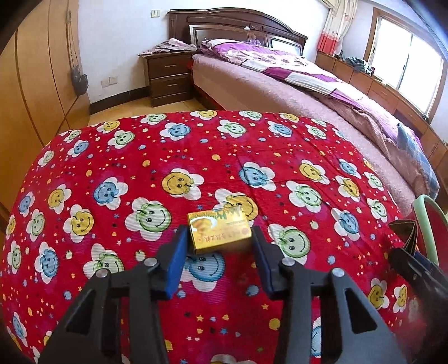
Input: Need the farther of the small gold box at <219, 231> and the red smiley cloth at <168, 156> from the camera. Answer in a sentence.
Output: Ranking the small gold box at <219, 231> and the red smiley cloth at <168, 156> by depth, the farther comes out as the red smiley cloth.
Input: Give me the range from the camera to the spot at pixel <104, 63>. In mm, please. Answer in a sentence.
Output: From the lens, the spot at pixel <104, 63> is about 1049 millimeters away.
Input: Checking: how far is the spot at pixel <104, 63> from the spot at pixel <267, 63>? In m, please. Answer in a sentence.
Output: The spot at pixel <104, 63> and the spot at pixel <267, 63> are 1.496 meters apart.
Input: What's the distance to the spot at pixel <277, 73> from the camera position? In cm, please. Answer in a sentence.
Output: The camera is separated from the spot at pixel <277, 73> by 84.8 centimeters.
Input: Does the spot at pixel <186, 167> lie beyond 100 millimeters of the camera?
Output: yes
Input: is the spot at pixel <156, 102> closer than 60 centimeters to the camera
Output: no
